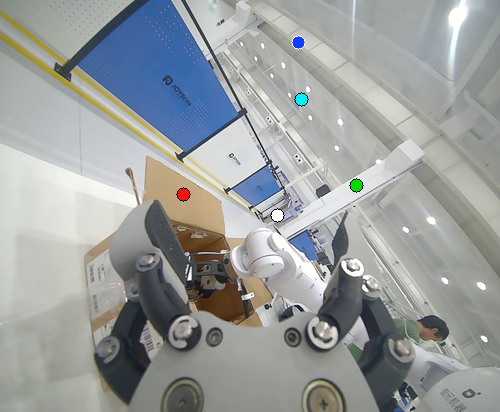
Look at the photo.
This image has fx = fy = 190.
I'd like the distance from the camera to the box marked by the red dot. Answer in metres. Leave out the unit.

0.45

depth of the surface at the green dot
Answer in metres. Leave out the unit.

5.00

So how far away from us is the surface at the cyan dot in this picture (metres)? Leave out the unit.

6.58

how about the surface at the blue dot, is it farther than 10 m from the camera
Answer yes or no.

No.

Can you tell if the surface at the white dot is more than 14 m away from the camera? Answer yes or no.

No.

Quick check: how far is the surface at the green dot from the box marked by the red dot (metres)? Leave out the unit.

5.47

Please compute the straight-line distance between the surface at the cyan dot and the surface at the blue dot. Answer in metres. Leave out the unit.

1.70

